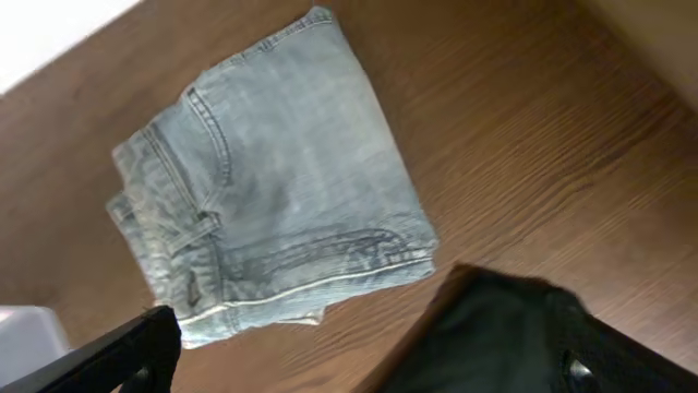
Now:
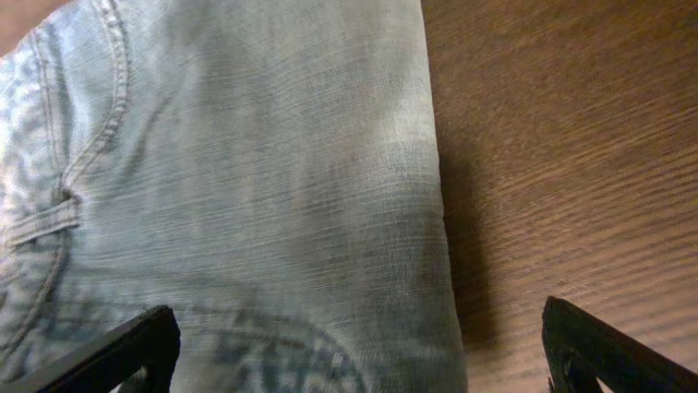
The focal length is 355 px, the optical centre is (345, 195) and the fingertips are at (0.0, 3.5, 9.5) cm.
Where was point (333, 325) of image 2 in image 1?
[381, 224]
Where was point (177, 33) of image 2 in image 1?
[254, 118]
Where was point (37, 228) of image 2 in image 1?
[191, 237]
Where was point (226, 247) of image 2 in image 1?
[316, 212]
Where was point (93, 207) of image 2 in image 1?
[231, 215]
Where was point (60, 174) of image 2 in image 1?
[193, 205]
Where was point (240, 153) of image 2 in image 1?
[312, 168]
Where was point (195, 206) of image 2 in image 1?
[295, 198]
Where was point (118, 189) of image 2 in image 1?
[245, 201]
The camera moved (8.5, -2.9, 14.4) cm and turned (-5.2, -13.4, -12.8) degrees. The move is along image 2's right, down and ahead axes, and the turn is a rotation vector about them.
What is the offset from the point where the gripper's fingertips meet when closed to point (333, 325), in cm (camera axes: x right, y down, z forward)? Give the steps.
In image 1: (381, 224)
Lens distortion: small
Corrected for the turn = (381, 224) rotated by (5.2, 13.4, 12.8) degrees = (463, 210)
Shift in x = 463 − 333 = 130 px
Pixels from centre = 463 − 345 = 118 px
Depth = (focal length × move right − pixels from centre × move ahead) ÷ shift = (355 × 8.5 − 118 × 14.4) ÷ 130 = (3017.5 − 1699.2) ÷ 130 = 1318.3 ÷ 130 = 10.1 cm
Right of the camera = (x − centre x) × depth ÷ focal length = (333 − 345) × 10.1 ÷ 355 = -0.3 cm
Down from the camera = (y − centre y) × depth ÷ focal length = (325 − 195) × 10.1 ÷ 355 = 3.7 cm
From the fingertips = (right, down, depth) − fingertips = (-0.3, 3.7, 10.1) − (0.0, 3.5, 9.5) = (-0.3, 0.2, 0.6) cm
Between the fingers? maybe
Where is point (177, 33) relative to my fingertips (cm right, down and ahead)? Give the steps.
In image 1: (254, 118)
Lens distortion: small
Corrected for the turn = (254, 118) rotated by (5.2, 13.4, 12.8) degrees = (360, 77)
Shift in x = 360 − 177 = 183 px
Pixels from centre = 360 − 345 = 15 px
Depth = (focal length × move right − pixels from centre × move ahead) ÷ shift = (355 × 8.5 − 15 × 14.4) ÷ 183 = (3017.5 − 216) ÷ 183 = 2801.5 ÷ 183 = 15.3 cm
Right of the camera = (x − centre x) × depth ÷ focal length = (177 − 345) × 15.3 ÷ 355 = -7.2 cm
Down from the camera = (y − centre y) × depth ÷ focal length = (33 − 195) × 15.3 ÷ 355 = -7.0 cm
From the fingertips = (right, down, depth) − fingertips = (-7.2, -7.0, 15.3) − (0.0, 3.5, 9.5) = (-7.2, -10.5, 5.8) cm
Between the fingers? no
